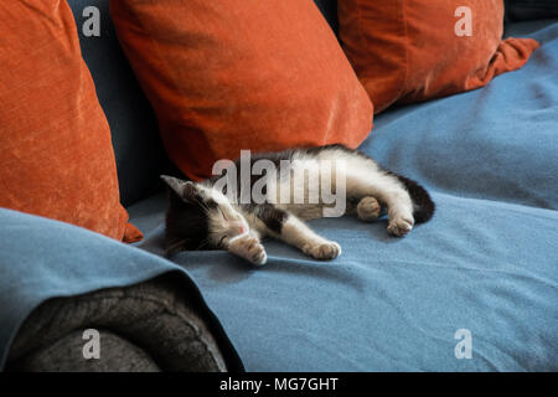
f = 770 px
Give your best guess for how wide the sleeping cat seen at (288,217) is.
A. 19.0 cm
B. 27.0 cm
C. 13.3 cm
C
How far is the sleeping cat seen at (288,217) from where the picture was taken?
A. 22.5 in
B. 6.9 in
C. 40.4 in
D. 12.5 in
C
